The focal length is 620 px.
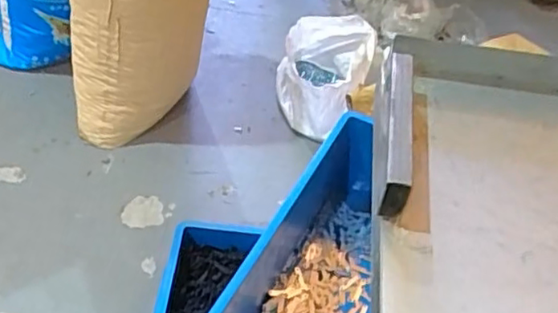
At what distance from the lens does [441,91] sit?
0.611 metres

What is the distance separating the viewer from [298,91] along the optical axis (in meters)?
1.786

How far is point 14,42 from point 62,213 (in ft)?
1.955

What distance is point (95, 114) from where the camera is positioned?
1.605 metres

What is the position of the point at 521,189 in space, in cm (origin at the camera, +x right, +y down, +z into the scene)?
(20.4, 2.7, 51.9)

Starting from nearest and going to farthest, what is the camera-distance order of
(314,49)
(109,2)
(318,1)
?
1. (109,2)
2. (314,49)
3. (318,1)

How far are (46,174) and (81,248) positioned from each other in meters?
0.235

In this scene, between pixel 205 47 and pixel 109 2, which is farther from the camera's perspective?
pixel 205 47

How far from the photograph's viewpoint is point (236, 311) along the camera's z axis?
1.055 metres

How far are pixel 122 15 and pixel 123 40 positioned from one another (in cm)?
5.7

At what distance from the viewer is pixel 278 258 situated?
1.152 m

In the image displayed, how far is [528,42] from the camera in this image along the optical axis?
2.737 meters

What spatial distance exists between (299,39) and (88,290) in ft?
3.341

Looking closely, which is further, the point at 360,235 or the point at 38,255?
the point at 38,255

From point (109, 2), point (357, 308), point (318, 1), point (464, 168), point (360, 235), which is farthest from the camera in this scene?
point (318, 1)

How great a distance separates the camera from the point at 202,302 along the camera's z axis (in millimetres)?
1147

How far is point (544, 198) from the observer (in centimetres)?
51.2

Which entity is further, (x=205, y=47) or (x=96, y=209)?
(x=205, y=47)

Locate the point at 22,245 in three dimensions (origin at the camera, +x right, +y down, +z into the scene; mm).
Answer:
(-610, 211, 1461)

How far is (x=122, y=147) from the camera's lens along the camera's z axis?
5.400 feet

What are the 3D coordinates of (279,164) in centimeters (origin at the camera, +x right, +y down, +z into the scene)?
(0.2, 2.3, 165.1)

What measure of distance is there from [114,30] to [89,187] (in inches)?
15.93

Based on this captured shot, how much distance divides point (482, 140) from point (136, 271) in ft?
3.327
